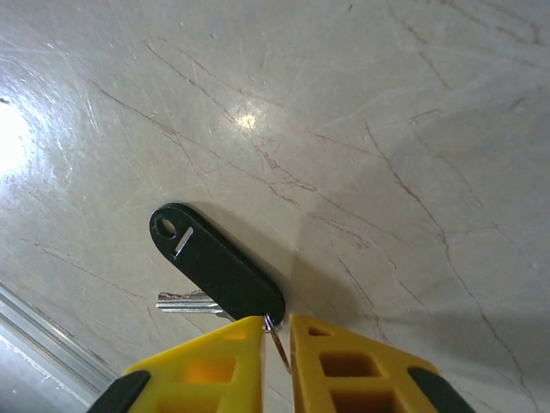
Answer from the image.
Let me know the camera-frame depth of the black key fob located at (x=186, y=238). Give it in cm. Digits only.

9.7

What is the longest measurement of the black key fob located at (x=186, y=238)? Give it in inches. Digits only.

1.9

